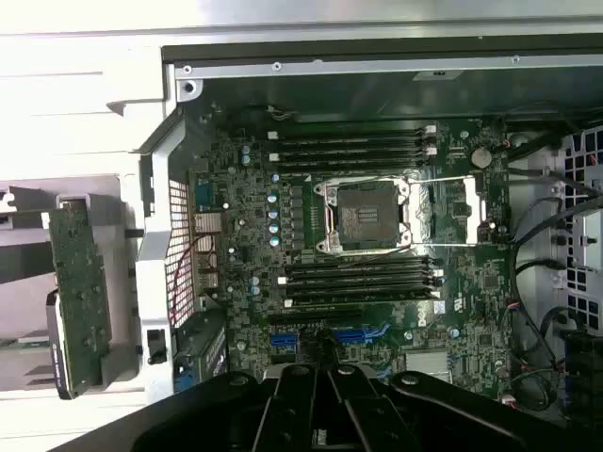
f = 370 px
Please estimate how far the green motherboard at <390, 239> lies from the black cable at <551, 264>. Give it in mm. 174 mm
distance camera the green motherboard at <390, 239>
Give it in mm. 359 mm
